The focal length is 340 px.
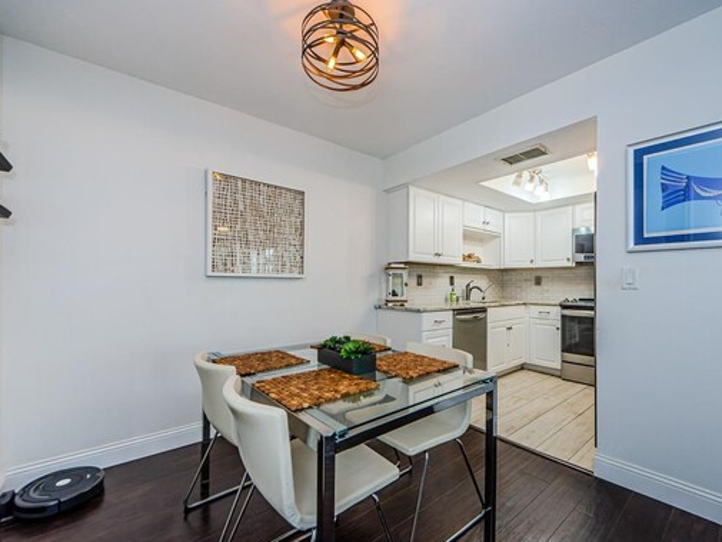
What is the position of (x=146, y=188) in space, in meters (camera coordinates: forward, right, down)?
(2.51, -1.51, -0.59)

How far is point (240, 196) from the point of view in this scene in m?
2.86

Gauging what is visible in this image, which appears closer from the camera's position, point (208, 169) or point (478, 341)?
point (208, 169)

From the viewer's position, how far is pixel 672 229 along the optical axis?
177 cm

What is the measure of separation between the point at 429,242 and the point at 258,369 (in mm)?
2586

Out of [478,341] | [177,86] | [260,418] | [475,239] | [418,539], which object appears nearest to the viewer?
[260,418]

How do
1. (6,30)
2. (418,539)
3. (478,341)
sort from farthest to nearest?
(478,341)
(6,30)
(418,539)

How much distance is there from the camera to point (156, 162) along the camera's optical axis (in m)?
2.55

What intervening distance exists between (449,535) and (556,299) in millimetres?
3990

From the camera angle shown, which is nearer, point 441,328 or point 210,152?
point 210,152

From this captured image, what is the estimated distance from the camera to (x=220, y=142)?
9.23 ft

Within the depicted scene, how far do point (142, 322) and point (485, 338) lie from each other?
3.33 m

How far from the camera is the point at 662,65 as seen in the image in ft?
5.99

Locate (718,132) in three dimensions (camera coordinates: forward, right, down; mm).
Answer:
(1636, 1832, -710)

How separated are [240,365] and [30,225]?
1.57 metres

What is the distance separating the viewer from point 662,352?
71.6 inches

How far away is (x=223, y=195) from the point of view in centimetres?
277

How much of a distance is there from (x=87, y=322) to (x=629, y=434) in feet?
11.2

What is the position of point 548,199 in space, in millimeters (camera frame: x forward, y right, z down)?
(4495, 2562, -973)

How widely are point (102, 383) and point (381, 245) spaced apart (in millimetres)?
2671

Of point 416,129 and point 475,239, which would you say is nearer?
point 416,129

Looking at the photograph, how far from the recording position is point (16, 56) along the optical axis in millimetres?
2128

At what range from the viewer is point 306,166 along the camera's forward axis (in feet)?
10.8
